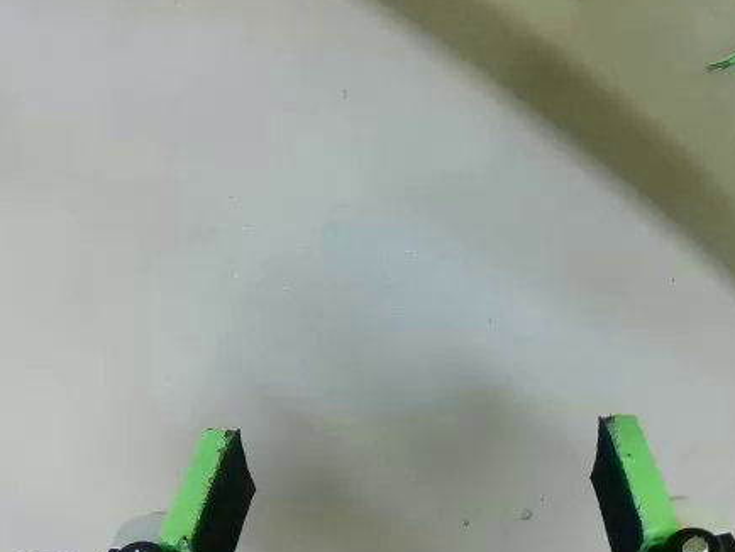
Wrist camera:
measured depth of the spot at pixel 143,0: 25 cm
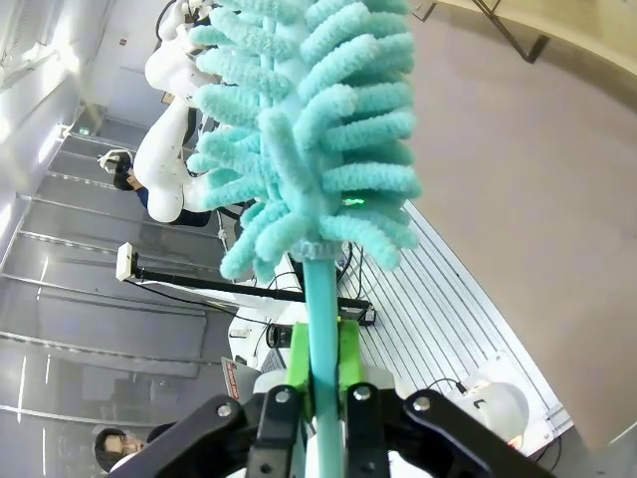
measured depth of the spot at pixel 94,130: 465 cm
